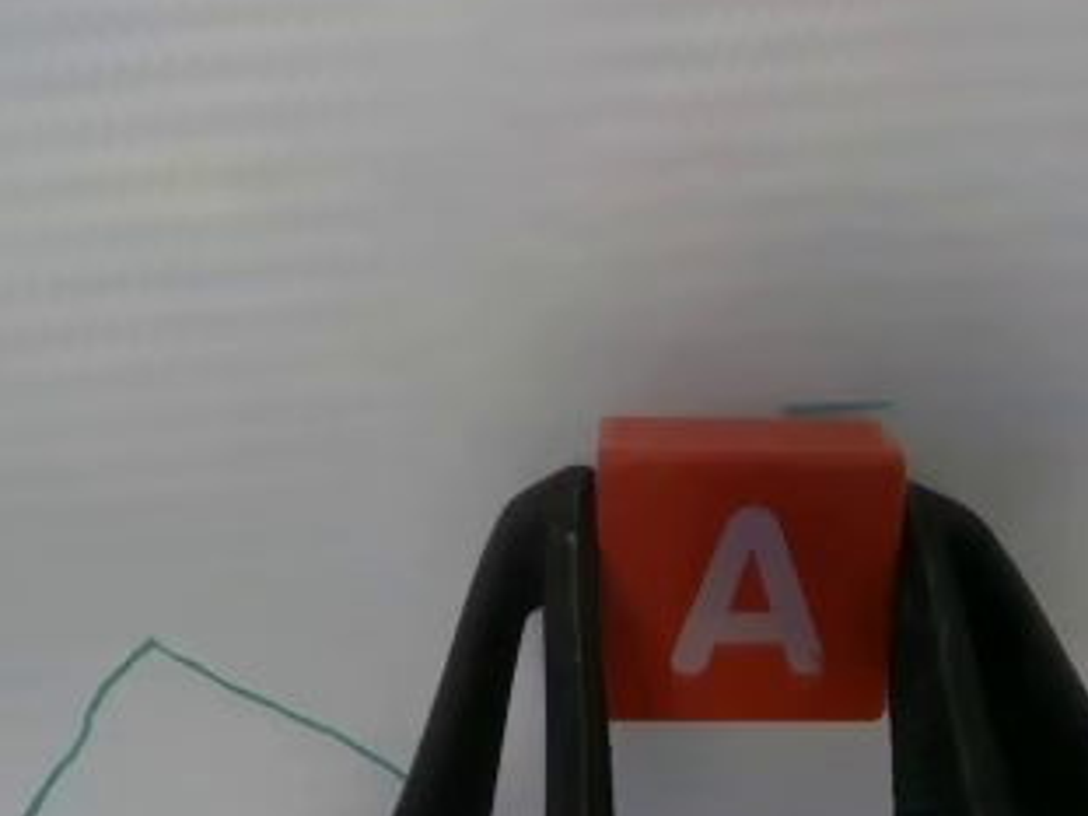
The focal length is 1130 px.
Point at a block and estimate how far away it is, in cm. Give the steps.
Location: (746, 506)
Opposite edges: (752, 418), (752, 719)
Span in pixels = 719 − 418 = 301 px
True span ≈ 3.1 cm
Depth = focal length × true span ÷ span in pixels = 1130 × 3.1 ÷ 301 = 11.6 cm
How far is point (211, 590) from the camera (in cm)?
12.7
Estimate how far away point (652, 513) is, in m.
0.108
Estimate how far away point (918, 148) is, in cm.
11.4
